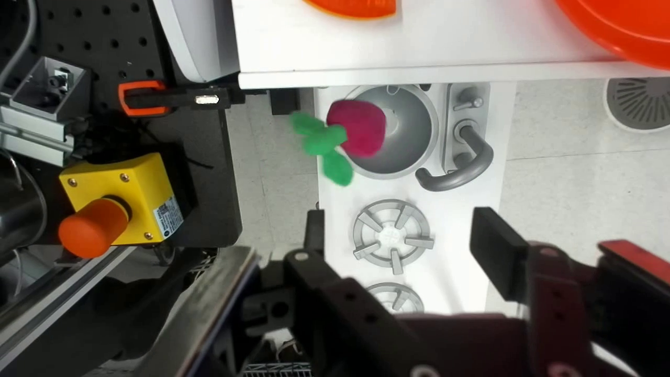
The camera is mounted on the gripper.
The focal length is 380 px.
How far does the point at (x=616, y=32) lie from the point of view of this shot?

7.2 inches.

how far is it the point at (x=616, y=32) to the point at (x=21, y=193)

19.6 inches.

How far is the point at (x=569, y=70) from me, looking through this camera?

8.0 inches.

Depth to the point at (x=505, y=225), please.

5.8 inches.

